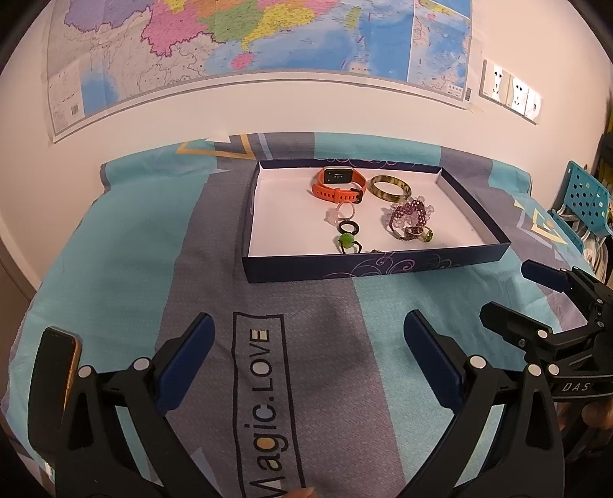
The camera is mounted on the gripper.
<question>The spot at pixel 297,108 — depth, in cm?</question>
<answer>Around 34.1 centimeters</answer>
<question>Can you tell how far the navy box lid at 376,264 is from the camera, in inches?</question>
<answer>Around 7.7 inches</answer>
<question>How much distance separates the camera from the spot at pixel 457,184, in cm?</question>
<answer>Around 30.1 centimeters</answer>
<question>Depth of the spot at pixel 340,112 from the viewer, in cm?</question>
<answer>Around 35.1 centimeters</answer>
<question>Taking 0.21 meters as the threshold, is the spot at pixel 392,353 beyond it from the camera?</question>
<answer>No</answer>
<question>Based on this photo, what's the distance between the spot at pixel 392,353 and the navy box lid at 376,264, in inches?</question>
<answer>Around 3.0 inches</answer>
